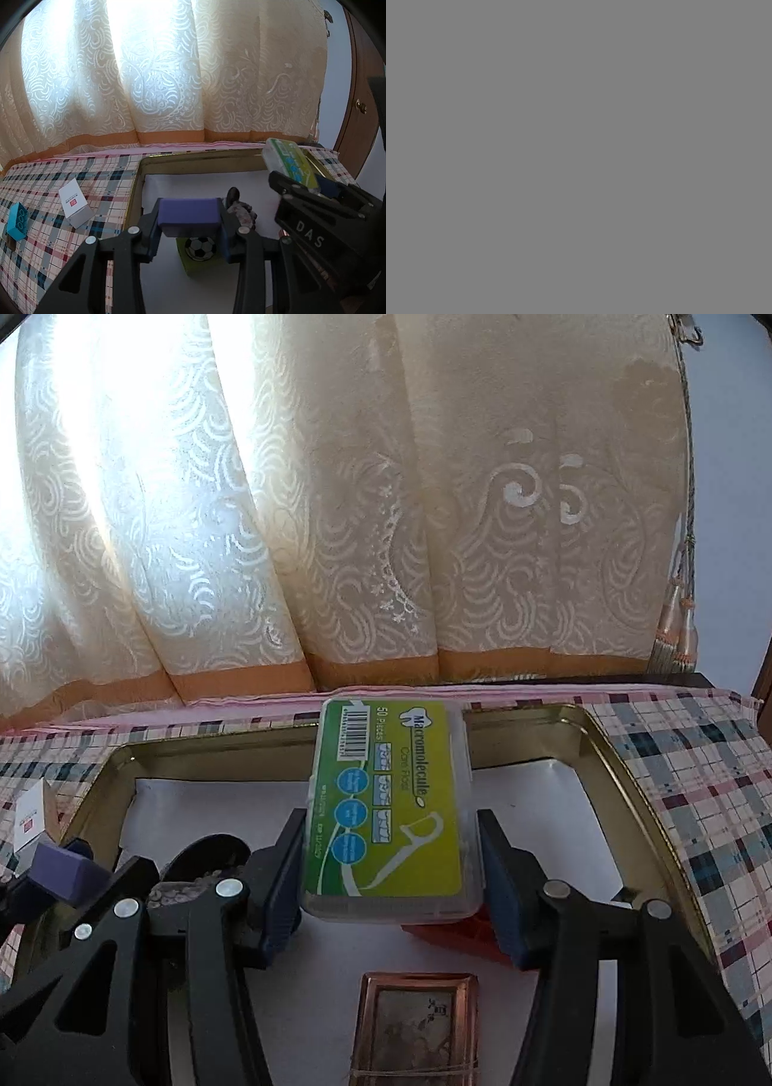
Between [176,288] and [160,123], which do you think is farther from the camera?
[160,123]

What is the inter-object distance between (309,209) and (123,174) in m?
0.258

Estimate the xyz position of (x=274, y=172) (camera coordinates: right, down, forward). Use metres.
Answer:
(0.085, 0.007, 0.130)

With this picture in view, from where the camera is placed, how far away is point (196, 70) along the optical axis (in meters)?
0.211

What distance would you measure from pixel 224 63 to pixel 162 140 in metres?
0.199

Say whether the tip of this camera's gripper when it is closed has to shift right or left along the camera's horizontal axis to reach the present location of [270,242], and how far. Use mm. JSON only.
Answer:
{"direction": "right", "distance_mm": 47}

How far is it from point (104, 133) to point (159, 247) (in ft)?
0.856

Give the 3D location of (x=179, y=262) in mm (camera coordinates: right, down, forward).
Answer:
(-10, 100, 127)

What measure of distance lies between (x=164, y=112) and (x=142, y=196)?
160 millimetres

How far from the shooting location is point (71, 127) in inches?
10.99

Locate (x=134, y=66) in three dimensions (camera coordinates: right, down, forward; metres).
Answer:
(-0.093, -0.170, 0.199)

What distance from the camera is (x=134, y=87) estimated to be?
22.7cm

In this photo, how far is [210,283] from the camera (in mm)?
109

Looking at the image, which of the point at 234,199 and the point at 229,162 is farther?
the point at 229,162

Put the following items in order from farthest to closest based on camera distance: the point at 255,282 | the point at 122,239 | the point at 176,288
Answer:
the point at 176,288 > the point at 122,239 > the point at 255,282

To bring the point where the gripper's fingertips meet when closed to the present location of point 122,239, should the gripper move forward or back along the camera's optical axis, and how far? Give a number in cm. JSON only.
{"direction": "back", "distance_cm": 6.3}

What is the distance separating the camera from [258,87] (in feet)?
0.772

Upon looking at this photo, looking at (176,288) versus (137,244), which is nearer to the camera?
(137,244)

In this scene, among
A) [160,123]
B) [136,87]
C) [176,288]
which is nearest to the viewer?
[176,288]

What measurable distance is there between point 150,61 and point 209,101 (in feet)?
0.436

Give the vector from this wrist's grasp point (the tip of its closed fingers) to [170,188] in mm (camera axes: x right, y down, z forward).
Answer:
(-25, -3, 70)

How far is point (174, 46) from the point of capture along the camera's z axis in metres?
0.177

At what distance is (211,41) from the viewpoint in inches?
7.54

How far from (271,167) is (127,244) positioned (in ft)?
0.506

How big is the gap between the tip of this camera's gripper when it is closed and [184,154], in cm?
8.6

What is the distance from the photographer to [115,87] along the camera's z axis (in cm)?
21.7

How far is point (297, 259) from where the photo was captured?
4.8cm
